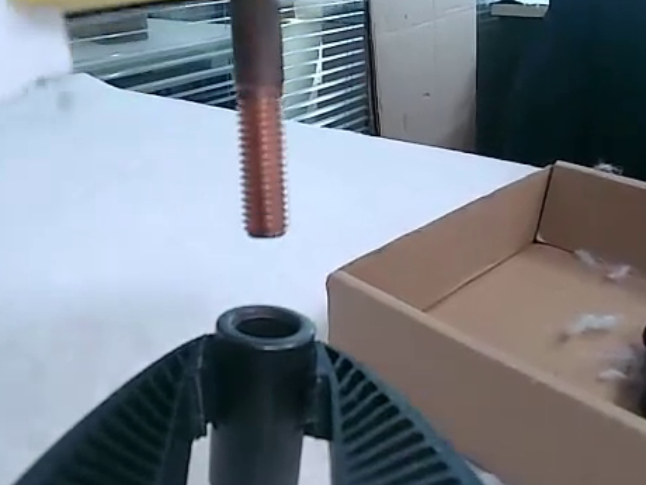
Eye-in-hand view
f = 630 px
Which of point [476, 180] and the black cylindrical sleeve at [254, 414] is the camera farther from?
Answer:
Point [476, 180]
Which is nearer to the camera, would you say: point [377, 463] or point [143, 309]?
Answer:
Point [377, 463]
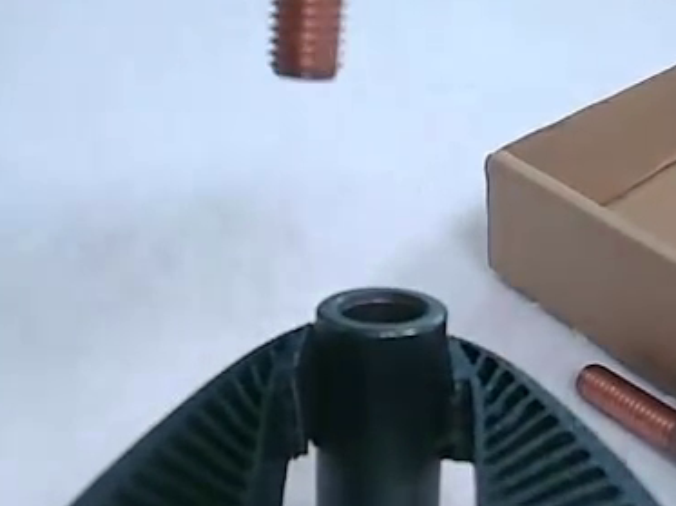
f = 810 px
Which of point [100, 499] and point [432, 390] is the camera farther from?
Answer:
Point [432, 390]
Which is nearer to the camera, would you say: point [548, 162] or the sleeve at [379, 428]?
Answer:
The sleeve at [379, 428]
